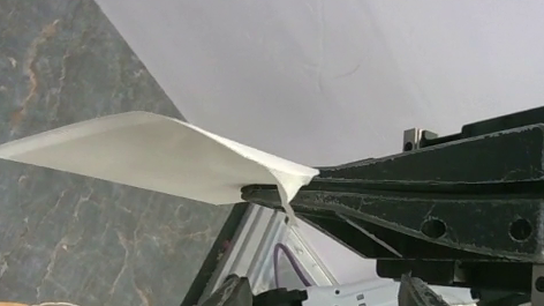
Question: Lateral offset, tool tip to the paper located at (183, 159) (millimeters)? Digits only. Use signs: + is left.
Answer: 55

Question: Teleop check — nudging the hand 100 mm forward, would it still be short of the paper located at (183, 159)? True or false?
Answer: false

